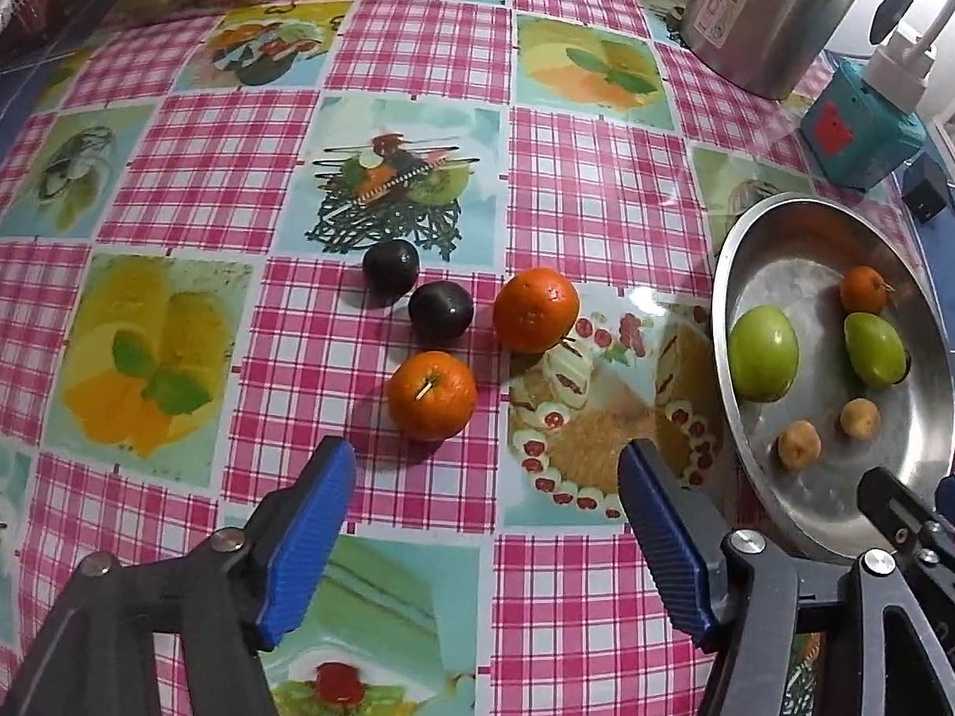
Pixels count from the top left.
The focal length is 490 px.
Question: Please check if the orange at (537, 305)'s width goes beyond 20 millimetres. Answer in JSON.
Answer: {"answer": true}

